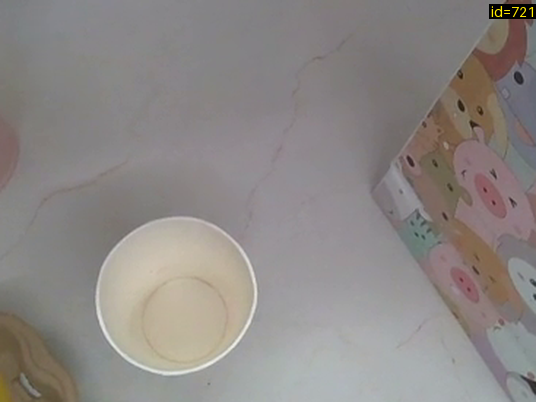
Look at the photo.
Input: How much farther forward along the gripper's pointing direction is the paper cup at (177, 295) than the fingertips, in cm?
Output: 27.2 cm
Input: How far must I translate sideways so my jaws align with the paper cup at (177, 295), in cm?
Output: Left 8.4 cm
